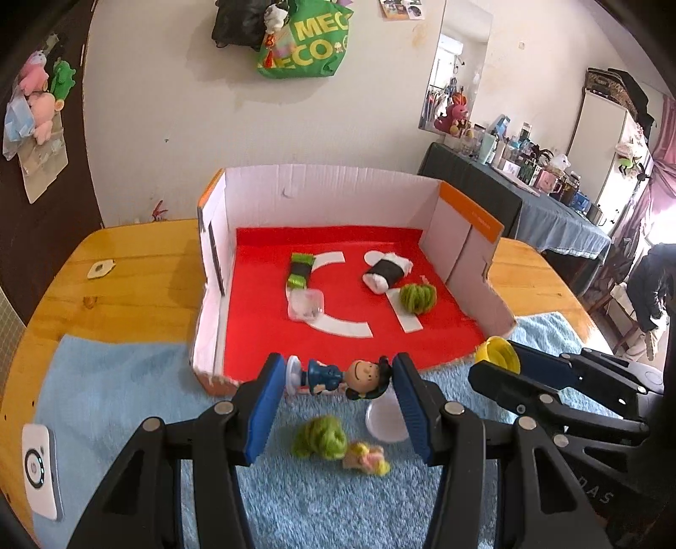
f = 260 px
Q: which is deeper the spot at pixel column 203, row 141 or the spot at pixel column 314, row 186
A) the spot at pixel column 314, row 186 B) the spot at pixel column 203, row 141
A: B
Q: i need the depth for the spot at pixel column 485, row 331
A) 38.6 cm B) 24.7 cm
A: B
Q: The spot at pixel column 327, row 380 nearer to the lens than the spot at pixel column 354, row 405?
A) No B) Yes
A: B
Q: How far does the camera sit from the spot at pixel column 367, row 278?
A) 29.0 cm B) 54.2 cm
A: A
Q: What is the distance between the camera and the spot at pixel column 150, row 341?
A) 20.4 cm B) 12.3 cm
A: A
